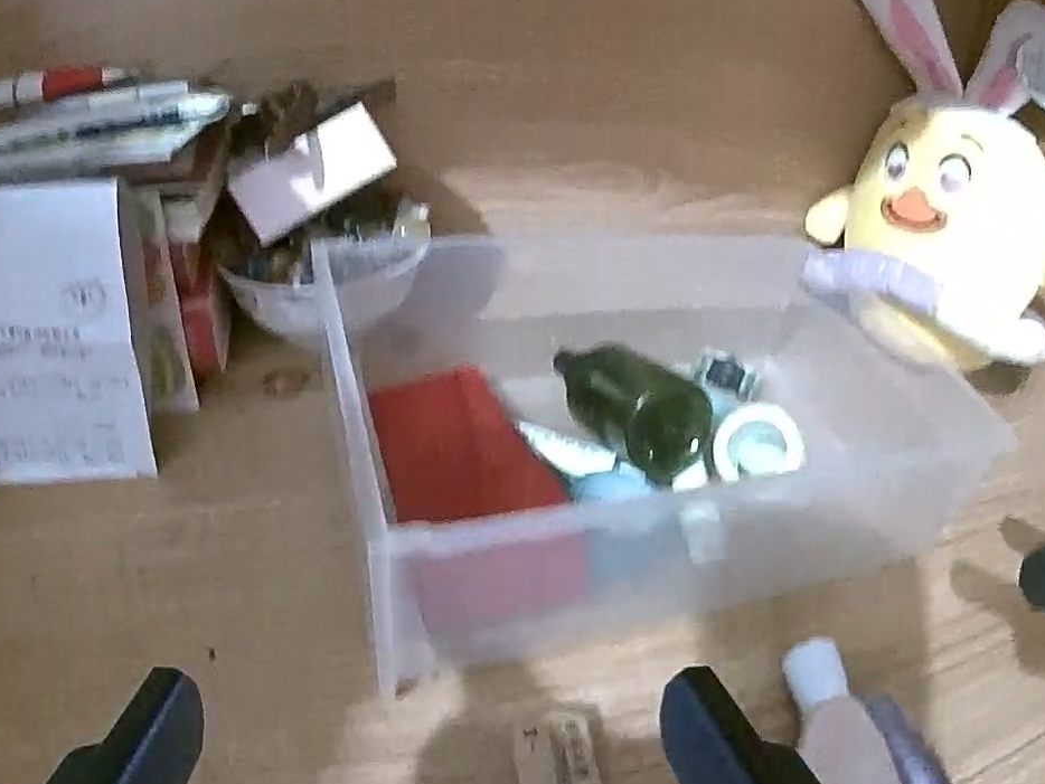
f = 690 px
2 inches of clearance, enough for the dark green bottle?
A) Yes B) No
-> A)
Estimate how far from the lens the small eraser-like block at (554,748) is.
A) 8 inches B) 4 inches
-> A)
